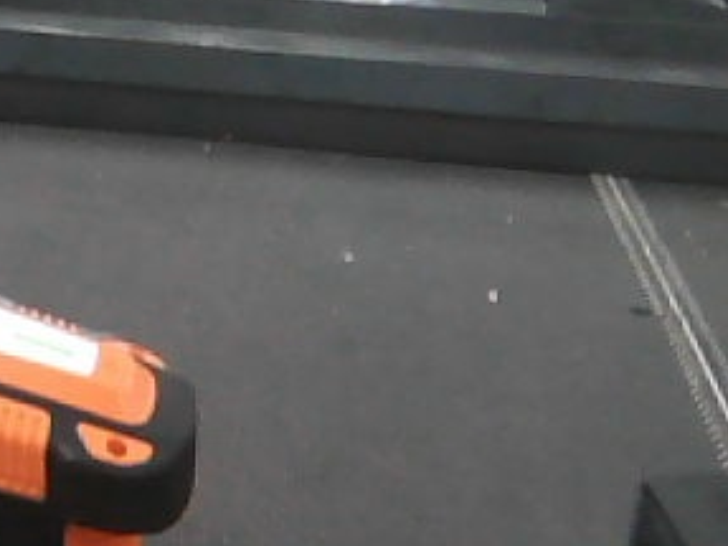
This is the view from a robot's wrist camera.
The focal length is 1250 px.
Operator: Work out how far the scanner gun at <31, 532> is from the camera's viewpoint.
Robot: 36.0 centimetres
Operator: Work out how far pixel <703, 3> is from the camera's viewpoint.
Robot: 176.9 centimetres
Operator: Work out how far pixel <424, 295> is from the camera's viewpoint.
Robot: 77.9 centimetres
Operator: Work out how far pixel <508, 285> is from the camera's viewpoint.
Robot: 80.1 centimetres
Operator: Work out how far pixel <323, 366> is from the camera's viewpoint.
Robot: 69.3 centimetres
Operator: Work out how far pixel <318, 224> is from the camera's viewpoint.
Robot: 85.1 centimetres
